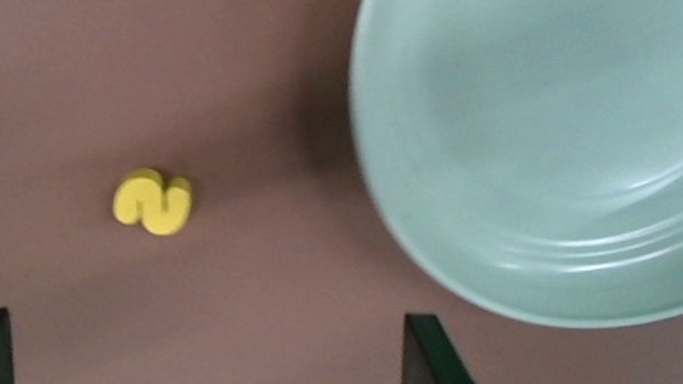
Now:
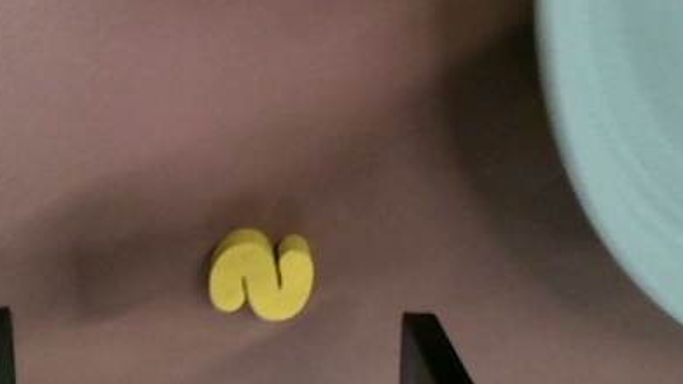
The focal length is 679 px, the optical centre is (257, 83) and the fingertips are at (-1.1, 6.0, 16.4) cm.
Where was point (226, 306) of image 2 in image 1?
[124, 219]
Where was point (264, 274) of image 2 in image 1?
[155, 201]
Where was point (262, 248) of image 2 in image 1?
[156, 183]
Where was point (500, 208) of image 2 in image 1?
[325, 178]
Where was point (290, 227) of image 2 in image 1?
[178, 171]
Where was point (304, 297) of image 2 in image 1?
[181, 220]
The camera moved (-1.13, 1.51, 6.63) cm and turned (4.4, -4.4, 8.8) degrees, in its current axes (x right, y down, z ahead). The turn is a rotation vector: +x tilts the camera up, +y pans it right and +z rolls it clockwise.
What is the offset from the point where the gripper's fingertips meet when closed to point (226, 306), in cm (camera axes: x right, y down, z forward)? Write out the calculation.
Same point in image 1: (124, 219)
Lens distortion: small
Corrected for the turn = (124, 219) rotated by (-4.4, 4.4, -8.8) degrees = (202, 287)
Parallax in x = 202 - 226 = -24 px
Pixels from centre = 202 - 257 = -55 px
Depth = (focal length * move right - pixels from centre * move ahead) / parallax = (679 * (-1.13) - (-55) * 6.63) / (-24) = (-767.27 - (-364.65)) / (-24) = -402.62 / (-24) = 16.8 cm
Right of the camera = (x - centre x) * depth / focal length = (226 - 257) * 16.8 / 679 = -0.8 cm
Down from the camera = (y - centre y) * depth / focal length = (306 - 83) * 16.8 / 679 = 5.5 cm
Offset = (right, down, depth) - fingertips = (-0.8, 5.5, 16.8) - (-1.1, 6.0, 16.4) = (0.3, -0.5, 0.4) cm
Between the fingers? yes
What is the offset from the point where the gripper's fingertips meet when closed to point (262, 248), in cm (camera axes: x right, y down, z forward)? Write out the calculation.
Same point in image 1: (156, 183)
Lens distortion: small
Corrected for the turn = (156, 183) rotated by (-4.4, 4.4, -8.8) degrees = (228, 246)
Parallax in x = 228 - 262 = -34 px
Pixels from centre = 228 - 257 = -29 px
Depth = (focal length * move right - pixels from centre * move ahead) / parallax = (679 * (-1.13) - (-29) * 6.63) / (-34) = (-767.27 - (-192.27)) / (-34) = -575 / (-34) = 16.9 cm
Right of the camera = (x - centre x) * depth / focal length = (262 - 257) * 16.9 / 679 = 0.1 cm
Down from the camera = (y - centre y) * depth / focal length = (248 - 83) * 16.9 / 679 = 4.1 cm
Offset = (right, down, depth) - fingertips = (0.1, 4.1, 16.9) - (-1.1, 6.0, 16.4) = (1.2, -1.9, 0.5) cm
Between the fingers? maybe
